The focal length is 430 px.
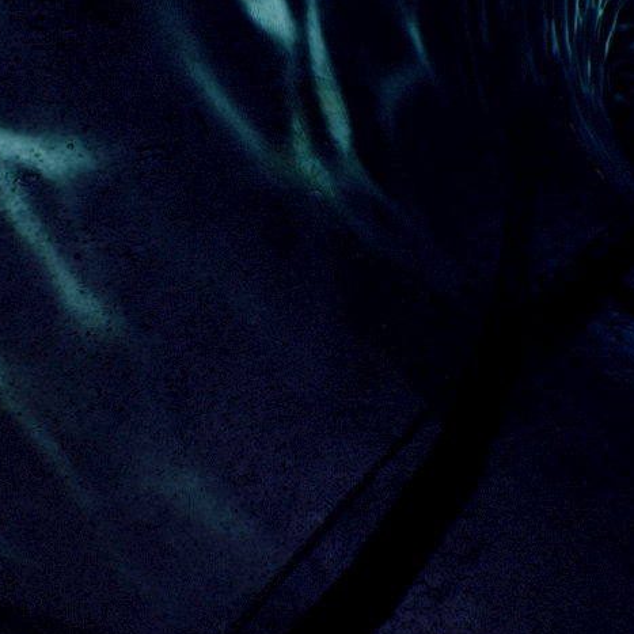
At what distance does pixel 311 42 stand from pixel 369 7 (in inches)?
15.3

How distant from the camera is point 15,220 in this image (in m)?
0.93

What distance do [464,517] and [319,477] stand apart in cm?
35

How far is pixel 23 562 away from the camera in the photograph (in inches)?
41.5

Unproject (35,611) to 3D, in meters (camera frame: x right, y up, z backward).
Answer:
(-0.76, -0.79, -1.09)

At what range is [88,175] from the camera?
3.24 feet

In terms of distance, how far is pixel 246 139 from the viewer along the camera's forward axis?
115 cm

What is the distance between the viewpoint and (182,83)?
1073 millimetres

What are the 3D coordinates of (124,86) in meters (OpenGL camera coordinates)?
(-0.46, 0.55, -1.01)

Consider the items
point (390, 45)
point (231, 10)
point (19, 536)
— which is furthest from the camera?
point (390, 45)

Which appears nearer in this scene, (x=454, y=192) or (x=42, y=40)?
(x=42, y=40)

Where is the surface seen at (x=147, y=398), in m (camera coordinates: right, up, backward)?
(-0.42, -0.20, -1.03)

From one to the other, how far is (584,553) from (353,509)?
531 mm

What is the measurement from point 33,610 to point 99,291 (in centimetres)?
89

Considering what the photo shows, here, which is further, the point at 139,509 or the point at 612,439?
the point at 612,439

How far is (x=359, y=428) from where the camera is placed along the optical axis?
3.61 ft

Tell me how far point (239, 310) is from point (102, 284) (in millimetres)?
333

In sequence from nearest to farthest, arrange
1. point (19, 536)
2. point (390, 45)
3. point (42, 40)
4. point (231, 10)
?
point (42, 40) → point (19, 536) → point (231, 10) → point (390, 45)

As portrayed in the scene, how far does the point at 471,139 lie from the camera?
6.13 ft

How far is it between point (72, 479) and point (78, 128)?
2.76 feet

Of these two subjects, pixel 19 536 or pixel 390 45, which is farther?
pixel 390 45

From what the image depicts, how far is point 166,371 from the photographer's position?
3.39 feet

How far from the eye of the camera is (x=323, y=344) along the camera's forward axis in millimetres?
1132
